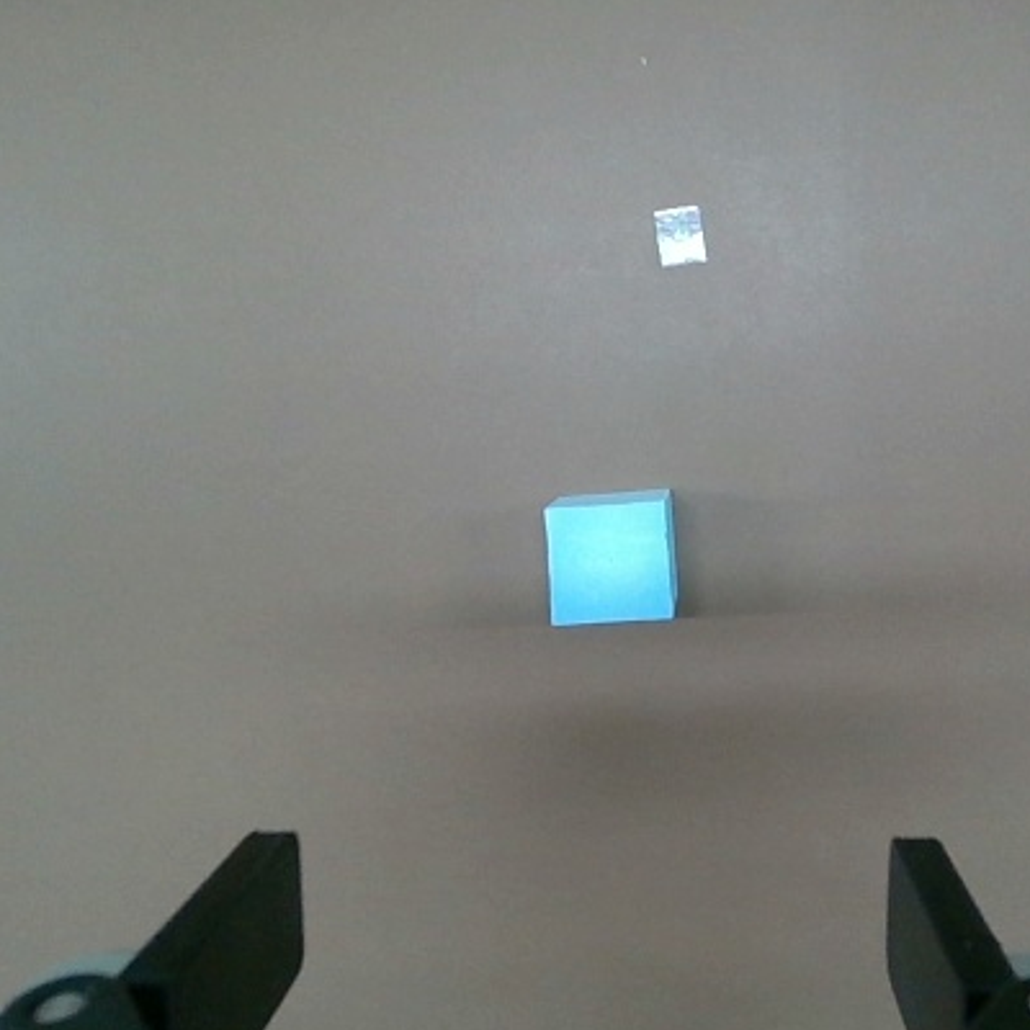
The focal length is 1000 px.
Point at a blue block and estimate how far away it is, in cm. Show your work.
Position in the image: (611, 544)
Endpoints: (607, 495), (615, 621)
Size in the image = √((615 - 607)² + (621 - 495)²) = 126 px
True size ≈ 6.2 cm
Distance from the camera = focal length · true size / size in the image = 1000 · 6.2 / 126 = 49.2 cm
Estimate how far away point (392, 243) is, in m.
0.545
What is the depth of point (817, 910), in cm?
57.7
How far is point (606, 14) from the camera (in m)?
0.525
